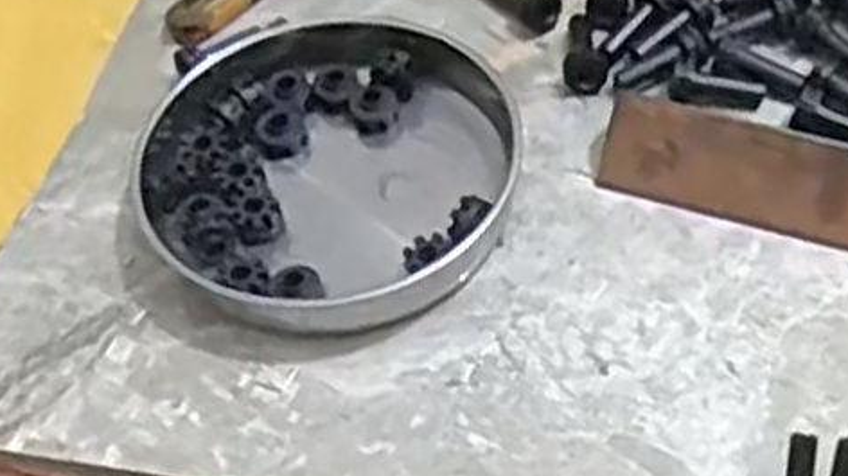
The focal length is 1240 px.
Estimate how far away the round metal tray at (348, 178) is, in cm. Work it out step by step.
Opposite edges: (131, 171), (520, 171)
Actual span ≈ 15.0 cm
Span in the image = 520 − 131 = 389 px
Distance = focal length × actual span / span in the image = 1240 × 15.0 / 389 = 47.8 cm
